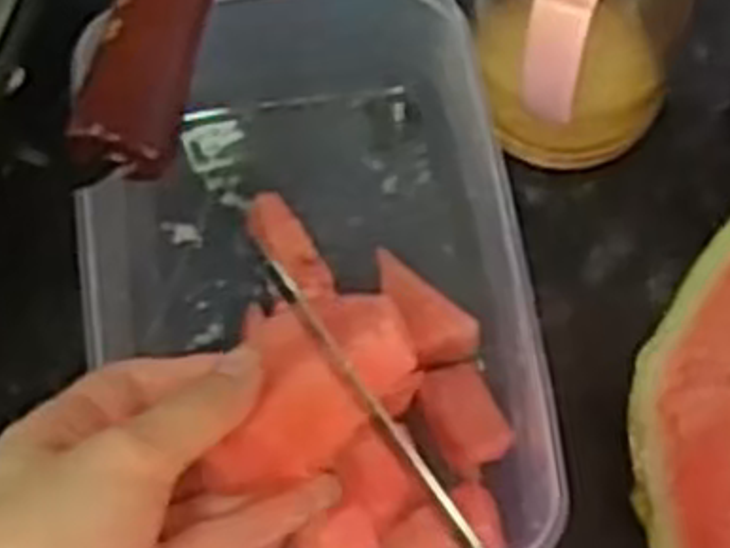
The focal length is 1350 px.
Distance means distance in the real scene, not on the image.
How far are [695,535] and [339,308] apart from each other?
5.69 inches

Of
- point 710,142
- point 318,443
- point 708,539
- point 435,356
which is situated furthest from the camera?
point 710,142

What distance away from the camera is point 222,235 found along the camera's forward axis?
0.541 m

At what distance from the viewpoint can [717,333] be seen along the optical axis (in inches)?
18.41

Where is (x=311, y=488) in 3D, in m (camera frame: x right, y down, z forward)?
(-0.015, 0.062, 0.394)

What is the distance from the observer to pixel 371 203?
0.548 metres

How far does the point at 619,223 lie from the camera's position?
1.782 feet

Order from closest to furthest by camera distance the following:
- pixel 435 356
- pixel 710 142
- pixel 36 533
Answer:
pixel 36 533 → pixel 435 356 → pixel 710 142

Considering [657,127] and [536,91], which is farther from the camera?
[657,127]

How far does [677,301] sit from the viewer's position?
0.485 metres

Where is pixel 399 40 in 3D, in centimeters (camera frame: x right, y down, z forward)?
(1.4, -9.5, 54.8)

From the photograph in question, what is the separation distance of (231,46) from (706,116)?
200mm

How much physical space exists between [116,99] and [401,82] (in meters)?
0.225

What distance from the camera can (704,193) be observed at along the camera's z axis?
54.8cm

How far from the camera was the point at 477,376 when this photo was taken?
50.6cm

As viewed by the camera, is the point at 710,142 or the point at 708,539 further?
the point at 710,142

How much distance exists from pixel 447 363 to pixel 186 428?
17.0 centimetres

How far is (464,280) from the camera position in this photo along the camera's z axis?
532 millimetres

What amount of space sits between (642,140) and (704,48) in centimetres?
5.8

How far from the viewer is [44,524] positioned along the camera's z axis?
315 millimetres

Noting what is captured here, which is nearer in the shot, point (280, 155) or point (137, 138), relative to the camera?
point (137, 138)

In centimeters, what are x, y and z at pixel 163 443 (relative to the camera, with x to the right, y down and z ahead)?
(-5.1, 4.3, 35.0)
